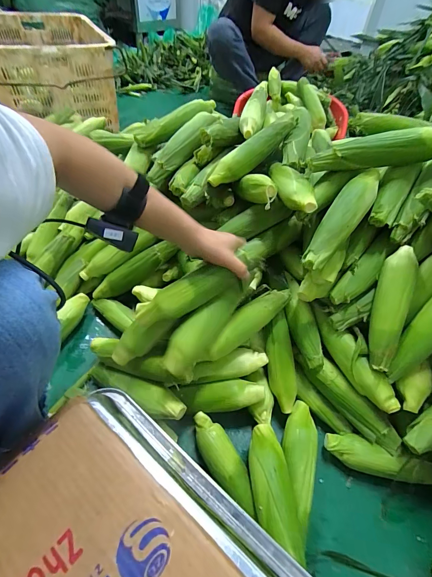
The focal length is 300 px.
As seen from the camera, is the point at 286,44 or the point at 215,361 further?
the point at 286,44

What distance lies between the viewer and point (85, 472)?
0.283 metres

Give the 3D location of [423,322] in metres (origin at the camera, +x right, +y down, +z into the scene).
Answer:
(0.343, 0.054, 0.491)

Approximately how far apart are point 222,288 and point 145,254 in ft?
0.890

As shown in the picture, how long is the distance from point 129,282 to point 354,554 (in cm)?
63.7

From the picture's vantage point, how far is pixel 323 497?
0.525m

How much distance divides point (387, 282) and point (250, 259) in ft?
0.796

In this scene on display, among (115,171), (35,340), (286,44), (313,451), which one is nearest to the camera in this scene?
(35,340)

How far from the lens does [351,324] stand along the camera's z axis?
0.559 meters

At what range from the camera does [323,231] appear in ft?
1.633

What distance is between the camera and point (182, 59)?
6.889ft

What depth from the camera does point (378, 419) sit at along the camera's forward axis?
0.526m

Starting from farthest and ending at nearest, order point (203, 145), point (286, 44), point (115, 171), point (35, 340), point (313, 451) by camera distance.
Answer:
point (286, 44)
point (203, 145)
point (313, 451)
point (115, 171)
point (35, 340)

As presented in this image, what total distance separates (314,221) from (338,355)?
256 millimetres

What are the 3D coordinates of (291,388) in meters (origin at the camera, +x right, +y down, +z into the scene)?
(0.140, 0.184, 0.565)

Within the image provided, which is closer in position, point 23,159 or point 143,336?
point 23,159

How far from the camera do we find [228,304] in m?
0.518

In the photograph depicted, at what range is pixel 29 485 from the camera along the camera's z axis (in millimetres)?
276

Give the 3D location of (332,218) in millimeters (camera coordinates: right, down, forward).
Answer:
(200, -121, 503)

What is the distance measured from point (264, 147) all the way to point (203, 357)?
445 millimetres

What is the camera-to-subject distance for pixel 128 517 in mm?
264

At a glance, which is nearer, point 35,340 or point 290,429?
point 35,340

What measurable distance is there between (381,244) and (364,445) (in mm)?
363
